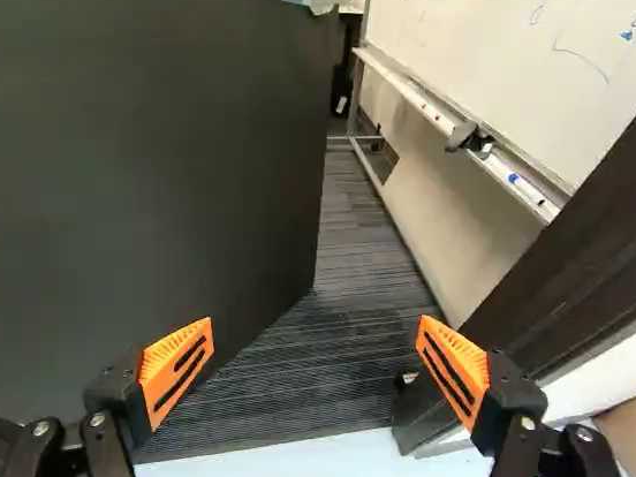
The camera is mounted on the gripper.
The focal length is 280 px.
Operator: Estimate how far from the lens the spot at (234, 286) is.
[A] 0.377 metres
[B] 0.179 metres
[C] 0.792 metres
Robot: C
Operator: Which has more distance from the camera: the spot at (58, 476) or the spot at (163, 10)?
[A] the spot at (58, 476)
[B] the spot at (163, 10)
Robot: B
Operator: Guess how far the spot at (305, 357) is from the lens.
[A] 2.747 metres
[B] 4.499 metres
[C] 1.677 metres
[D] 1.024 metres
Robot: D
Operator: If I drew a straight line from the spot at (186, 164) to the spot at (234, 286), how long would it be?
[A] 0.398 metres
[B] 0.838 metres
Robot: A
